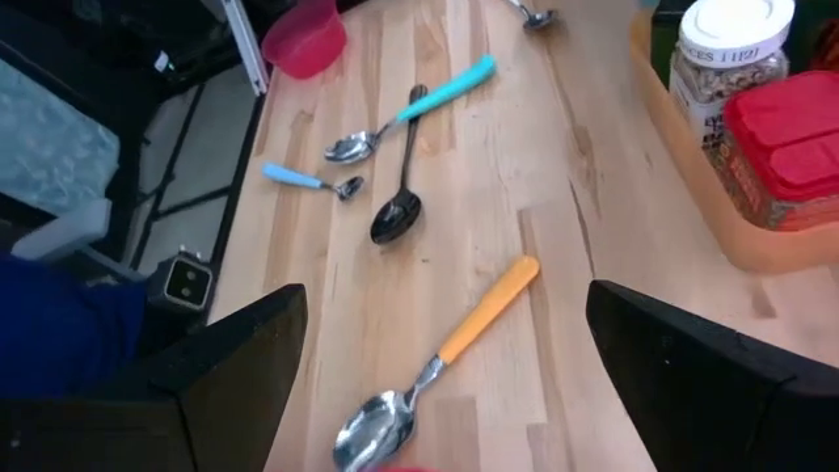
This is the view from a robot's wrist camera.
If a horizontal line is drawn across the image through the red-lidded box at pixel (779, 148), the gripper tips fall below it.
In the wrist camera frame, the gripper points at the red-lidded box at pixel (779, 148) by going up.
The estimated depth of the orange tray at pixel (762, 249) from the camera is 22.0 centimeters.
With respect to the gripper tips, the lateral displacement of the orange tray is 16.9 centimeters right.
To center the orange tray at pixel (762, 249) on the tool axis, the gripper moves 16.9 centimeters right and 3.0 centimeters down.
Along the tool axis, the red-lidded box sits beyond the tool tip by 9.8 centimeters.
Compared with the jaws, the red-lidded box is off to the right.
